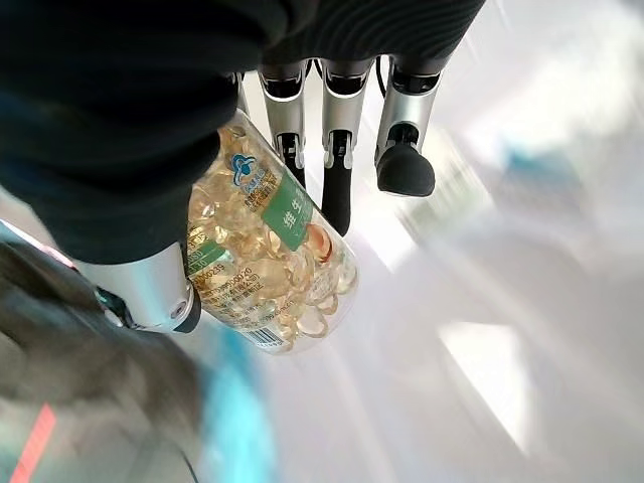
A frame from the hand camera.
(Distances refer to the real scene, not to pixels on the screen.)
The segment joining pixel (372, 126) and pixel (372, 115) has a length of 0.9 centimetres.
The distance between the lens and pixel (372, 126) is 26.2 centimetres.
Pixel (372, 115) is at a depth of 25.8 centimetres.
